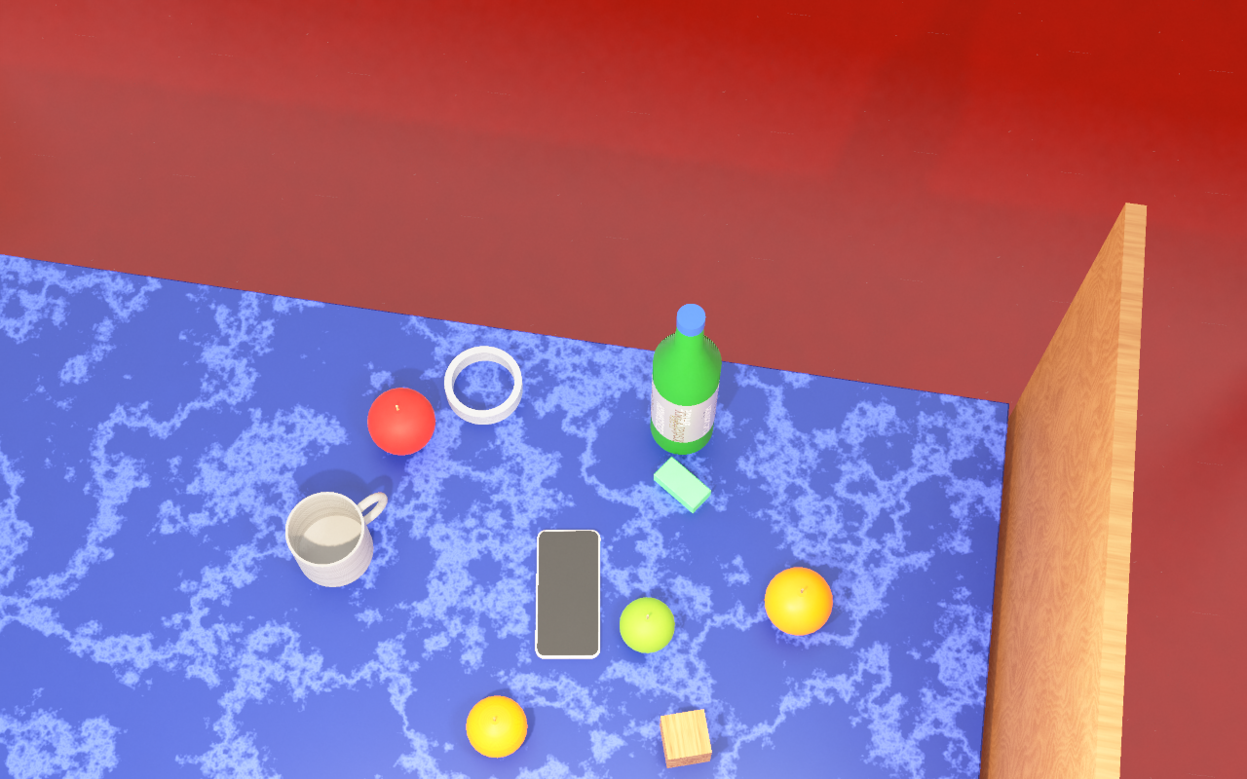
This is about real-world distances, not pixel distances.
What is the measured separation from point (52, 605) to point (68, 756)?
0.584ft

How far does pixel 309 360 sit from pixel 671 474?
46.8 cm

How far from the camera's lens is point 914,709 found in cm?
193.1

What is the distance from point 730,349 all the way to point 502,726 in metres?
1.22

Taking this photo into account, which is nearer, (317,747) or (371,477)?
(317,747)

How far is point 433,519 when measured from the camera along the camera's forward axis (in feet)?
6.63

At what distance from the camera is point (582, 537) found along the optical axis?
2.00m

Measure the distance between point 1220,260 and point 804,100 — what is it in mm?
790

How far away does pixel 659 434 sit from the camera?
2028 mm

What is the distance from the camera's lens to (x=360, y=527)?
2.01 m

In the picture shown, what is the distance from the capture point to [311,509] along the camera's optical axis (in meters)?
1.98

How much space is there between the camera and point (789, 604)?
1910 mm

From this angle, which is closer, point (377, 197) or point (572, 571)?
point (572, 571)

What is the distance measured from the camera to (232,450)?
6.739 ft

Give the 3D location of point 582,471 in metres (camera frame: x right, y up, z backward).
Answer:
(-0.049, -0.098, -2.044)

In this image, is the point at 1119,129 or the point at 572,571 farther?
the point at 1119,129

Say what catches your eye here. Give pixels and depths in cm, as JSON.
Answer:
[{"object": "bottle", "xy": [685, 385], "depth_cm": 187.3}, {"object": "block", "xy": [682, 485], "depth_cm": 201.6}]

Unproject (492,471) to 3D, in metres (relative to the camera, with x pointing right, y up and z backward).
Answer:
(-0.156, -0.098, -2.043)
